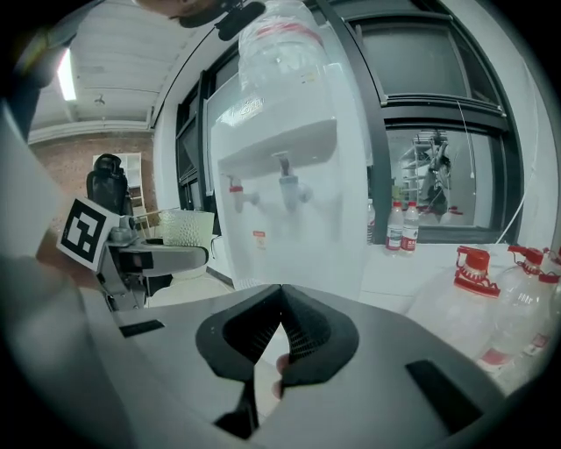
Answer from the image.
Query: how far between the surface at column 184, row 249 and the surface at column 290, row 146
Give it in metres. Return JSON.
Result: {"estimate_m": 0.203}
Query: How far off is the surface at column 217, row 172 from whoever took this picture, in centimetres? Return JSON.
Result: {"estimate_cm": 26.9}
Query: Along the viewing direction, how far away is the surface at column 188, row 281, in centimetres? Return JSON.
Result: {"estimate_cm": 107.3}
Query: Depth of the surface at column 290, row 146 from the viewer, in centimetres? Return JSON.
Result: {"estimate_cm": 18.9}
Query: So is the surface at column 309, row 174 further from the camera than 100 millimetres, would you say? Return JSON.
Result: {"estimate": true}
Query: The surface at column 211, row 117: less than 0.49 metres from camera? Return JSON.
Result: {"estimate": false}
